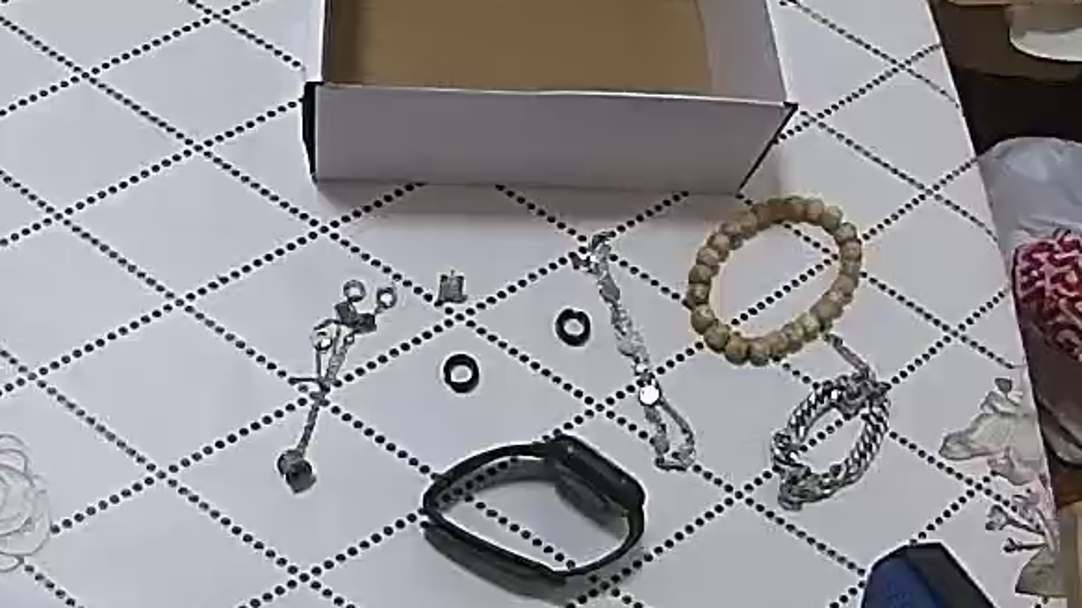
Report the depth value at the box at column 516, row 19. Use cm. Approximately 49.1 centimetres.
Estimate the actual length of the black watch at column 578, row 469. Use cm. 7.7 centimetres.
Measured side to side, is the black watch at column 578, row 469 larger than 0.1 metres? no
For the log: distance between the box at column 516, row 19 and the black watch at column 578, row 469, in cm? roughly 20.2 centimetres
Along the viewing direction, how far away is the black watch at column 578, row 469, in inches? The depth is 15.5 inches.
